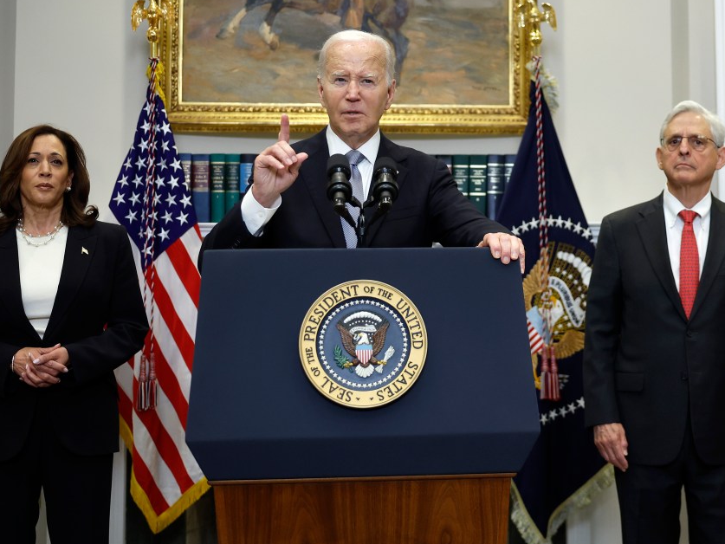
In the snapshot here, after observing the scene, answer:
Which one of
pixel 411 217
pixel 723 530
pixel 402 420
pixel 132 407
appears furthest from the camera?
pixel 132 407

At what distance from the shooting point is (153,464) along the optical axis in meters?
3.96

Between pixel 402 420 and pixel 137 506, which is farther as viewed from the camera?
pixel 137 506

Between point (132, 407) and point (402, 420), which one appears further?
point (132, 407)

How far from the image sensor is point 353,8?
4439mm

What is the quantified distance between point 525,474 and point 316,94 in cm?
211

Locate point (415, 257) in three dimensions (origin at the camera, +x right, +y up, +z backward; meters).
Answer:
(0.10, 0.03, -1.72)

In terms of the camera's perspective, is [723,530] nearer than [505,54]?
Yes

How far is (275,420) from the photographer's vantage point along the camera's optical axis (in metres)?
1.61

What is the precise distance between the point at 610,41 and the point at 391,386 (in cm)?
338

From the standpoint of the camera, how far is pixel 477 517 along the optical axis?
5.40 ft

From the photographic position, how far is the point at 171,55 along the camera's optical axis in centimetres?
438

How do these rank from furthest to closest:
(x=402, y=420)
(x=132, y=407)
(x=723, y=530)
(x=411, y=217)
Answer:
(x=132, y=407)
(x=723, y=530)
(x=411, y=217)
(x=402, y=420)

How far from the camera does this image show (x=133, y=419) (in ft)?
12.9

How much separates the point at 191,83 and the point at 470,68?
142cm

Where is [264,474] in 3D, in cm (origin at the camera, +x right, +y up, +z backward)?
(-18, -37, -160)

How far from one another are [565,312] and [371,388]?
2.61 m

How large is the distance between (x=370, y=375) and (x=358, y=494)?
222 millimetres

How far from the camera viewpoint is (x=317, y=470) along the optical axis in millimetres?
1602

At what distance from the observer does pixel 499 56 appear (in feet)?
14.6

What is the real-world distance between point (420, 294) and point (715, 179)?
2.92 metres

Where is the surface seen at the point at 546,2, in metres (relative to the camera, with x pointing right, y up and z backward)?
(0.95, 1.40, -4.49)

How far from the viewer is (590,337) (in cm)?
314
